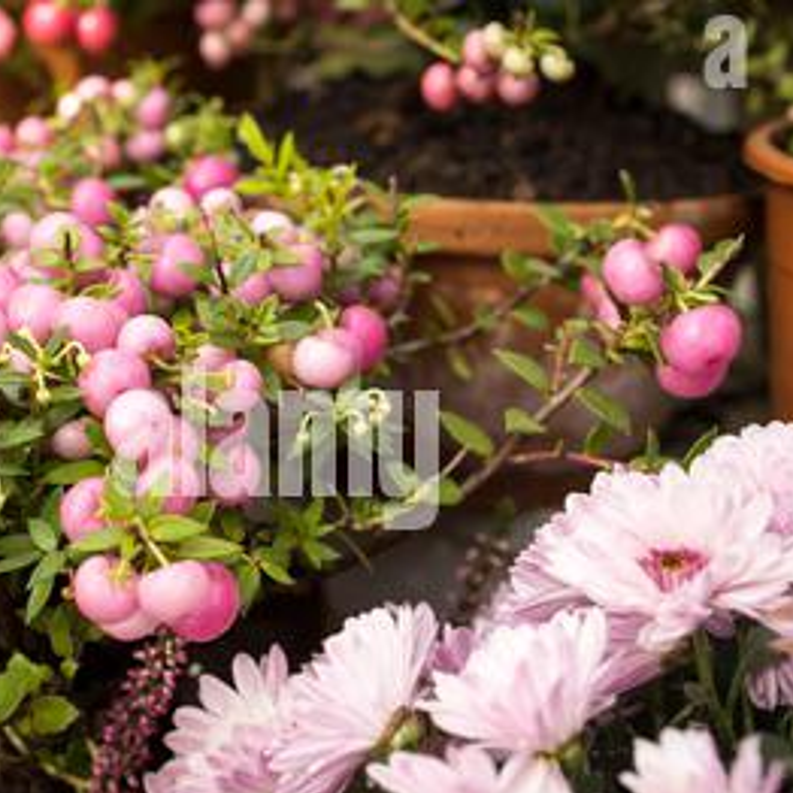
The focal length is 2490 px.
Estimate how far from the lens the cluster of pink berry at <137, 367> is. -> 52.8 centimeters.
